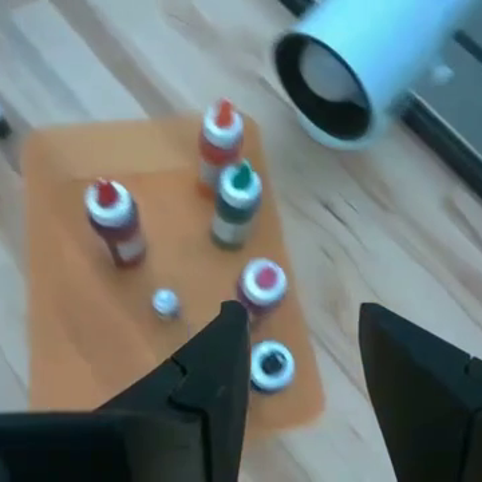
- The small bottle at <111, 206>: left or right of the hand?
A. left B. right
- A. left
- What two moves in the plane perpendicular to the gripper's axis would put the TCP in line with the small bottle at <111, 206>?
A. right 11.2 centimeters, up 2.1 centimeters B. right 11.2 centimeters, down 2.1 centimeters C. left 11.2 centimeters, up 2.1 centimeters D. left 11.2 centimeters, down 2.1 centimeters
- D. left 11.2 centimeters, down 2.1 centimeters
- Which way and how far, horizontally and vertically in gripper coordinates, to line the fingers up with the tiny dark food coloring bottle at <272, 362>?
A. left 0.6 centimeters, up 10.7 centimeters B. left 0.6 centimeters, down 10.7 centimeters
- B. left 0.6 centimeters, down 10.7 centimeters
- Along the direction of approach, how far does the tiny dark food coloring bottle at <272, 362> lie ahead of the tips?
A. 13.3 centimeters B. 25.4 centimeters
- A. 13.3 centimeters
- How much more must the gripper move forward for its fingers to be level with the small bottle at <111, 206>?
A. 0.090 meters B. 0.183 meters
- B. 0.183 meters
